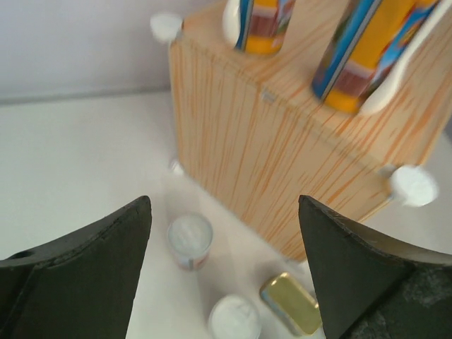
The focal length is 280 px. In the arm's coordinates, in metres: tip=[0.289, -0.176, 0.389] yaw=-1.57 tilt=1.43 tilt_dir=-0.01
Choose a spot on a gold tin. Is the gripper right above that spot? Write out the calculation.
Gold tin: pixel (283, 294)
Where the gripper would land: (201, 295)
Error right in the image ≈ 0.129 m
Error up in the image ≈ -0.004 m
Image right, in the arm's axes = (cos(yaw), sin(yaw)) = (cos(-1.57), sin(-1.57)) = (0.001, -1.000)
Image up, in the arm's axes = (-sin(yaw), cos(yaw)) = (1.000, 0.001)
Move = error right * image right + error up * image up = 0.129 * (0.001, -1.000) + (-0.004) * (1.000, 0.001) = (-0.004, -0.129) m
New position = tip + move = (0.289, -0.176) + (-0.004, -0.129) = (0.285, -0.305) m
Length of the move = sqrt((-0.004)^2 + (-0.129)^2) = 0.129 m
Lined up (within 0.02 m)? 0.129 >= 0.02, so no
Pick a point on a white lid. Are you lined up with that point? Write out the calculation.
White lid: pixel (413, 185)
Where the gripper would land: (201, 295)
Error right in the image ≈ 0.164 m
Error up in the image ≈ 0.045 m
Image right, in the arm's axes = (cos(yaw), sin(yaw)) = (cos(-1.57), sin(-1.57)) = (0.001, -1.000)
Image up, in the arm's axes = (-sin(yaw), cos(yaw)) = (1.000, 0.001)
Move = error right * image right + error up * image up = 0.164 * (0.001, -1.000) + 0.045 * (1.000, 0.001) = (0.045, -0.164) m
New position = tip + move = (0.289, -0.176) + (0.045, -0.164) = (0.334, -0.340) m
Length of the move = sqrt(0.045^2 + (-0.164)^2) = 0.170 m
Lined up (within 0.02 m)? 0.170 >= 0.02, so no
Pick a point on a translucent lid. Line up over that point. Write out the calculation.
Translucent lid: pixel (191, 233)
Where the gripper would land: (201, 295)
Error right in the image ≈ -0.021 m
Error up in the image ≈ 0.067 m
Image right, in the arm's axes = (cos(yaw), sin(yaw)) = (cos(-1.57), sin(-1.57)) = (0.001, -1.000)
Image up, in the arm's axes = (-sin(yaw), cos(yaw)) = (1.000, 0.001)
Move = error right * image right + error up * image up = -0.021 * (0.001, -1.000) + 0.067 * (1.000, 0.001) = (0.067, 0.021) m
New position = tip + move = (0.289, -0.176) + (0.067, 0.021) = (0.356, -0.155) m
Length of the move = sqrt(0.067^2 + 0.021^2) = 0.070 m
Already lined up (within 0.02 m)? 0.070 >= 0.02, so no
